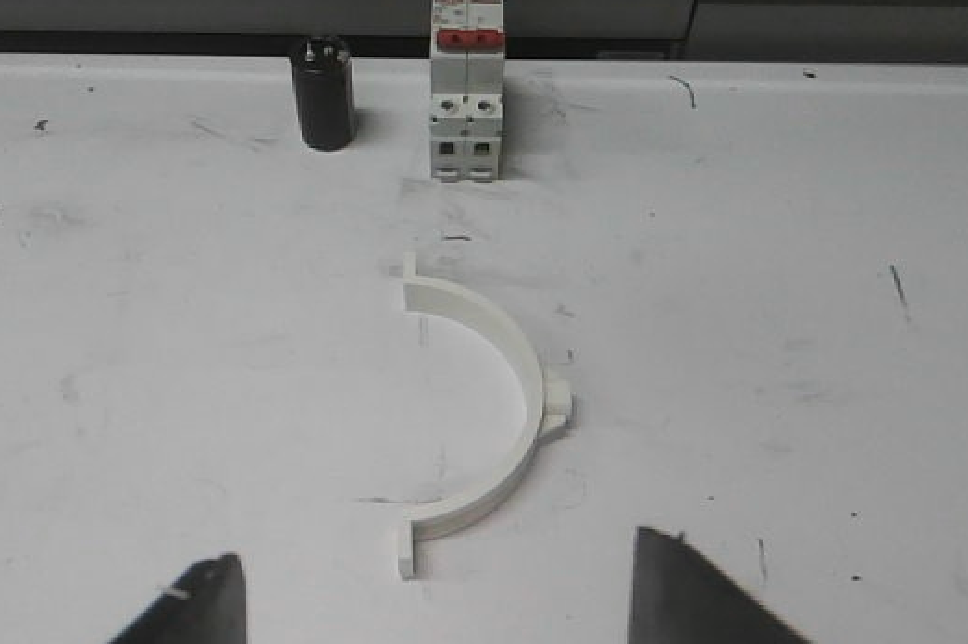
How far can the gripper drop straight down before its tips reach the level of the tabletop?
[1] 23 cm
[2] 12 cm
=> 1
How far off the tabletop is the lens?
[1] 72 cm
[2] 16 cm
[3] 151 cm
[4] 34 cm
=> 4
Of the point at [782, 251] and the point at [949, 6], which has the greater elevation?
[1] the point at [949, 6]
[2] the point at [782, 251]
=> 1
